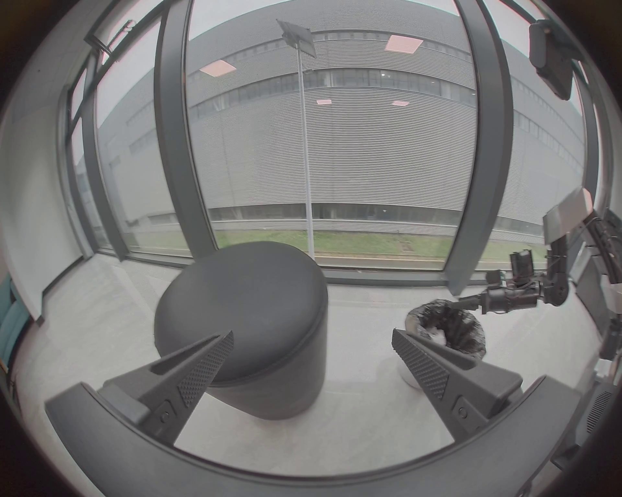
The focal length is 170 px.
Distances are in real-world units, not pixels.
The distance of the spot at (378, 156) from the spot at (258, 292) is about 632 millimetres.
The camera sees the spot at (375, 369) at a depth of 496 millimetres.
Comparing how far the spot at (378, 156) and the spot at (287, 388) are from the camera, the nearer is the spot at (287, 388).
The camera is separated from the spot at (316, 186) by 679 millimetres.
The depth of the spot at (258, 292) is 251 millimetres.
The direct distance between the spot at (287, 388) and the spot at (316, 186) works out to 669 millimetres.
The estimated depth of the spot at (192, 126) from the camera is 564 millimetres.
